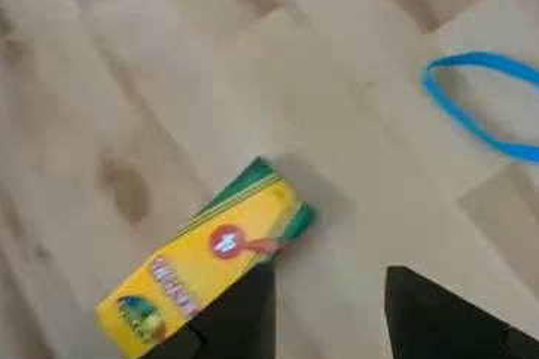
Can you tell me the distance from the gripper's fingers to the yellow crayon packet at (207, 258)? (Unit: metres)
Looks like 0.100 meters.
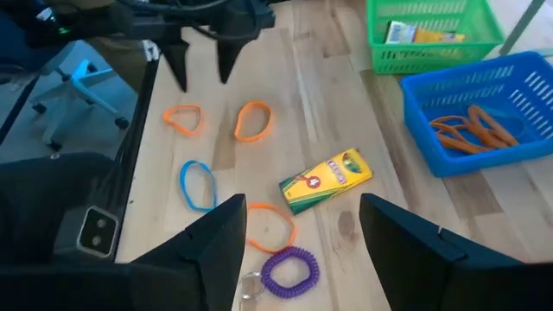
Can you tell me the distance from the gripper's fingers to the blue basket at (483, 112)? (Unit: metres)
Looks like 0.321 meters.
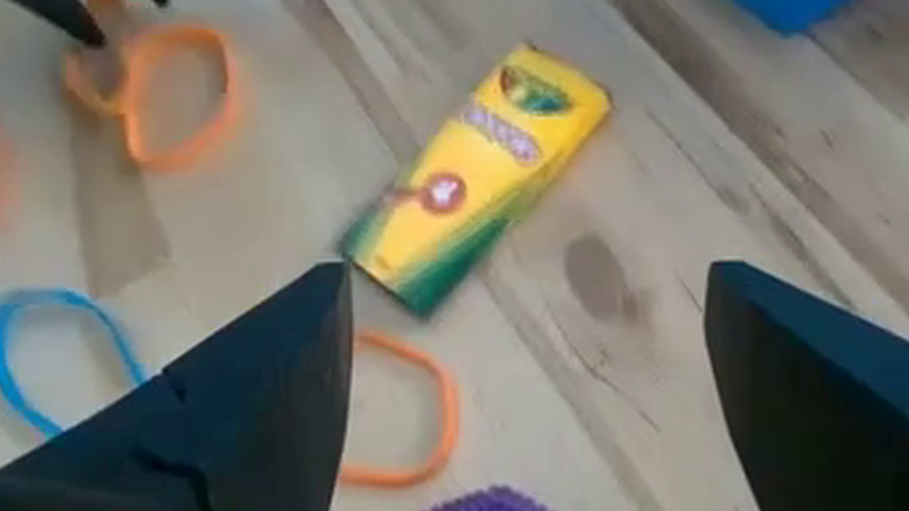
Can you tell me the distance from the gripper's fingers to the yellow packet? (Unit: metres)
Looks like 0.170 meters.
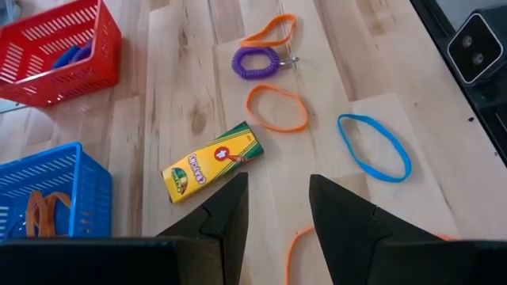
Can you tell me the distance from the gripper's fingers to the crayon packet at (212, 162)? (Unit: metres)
Looks like 0.142 meters.
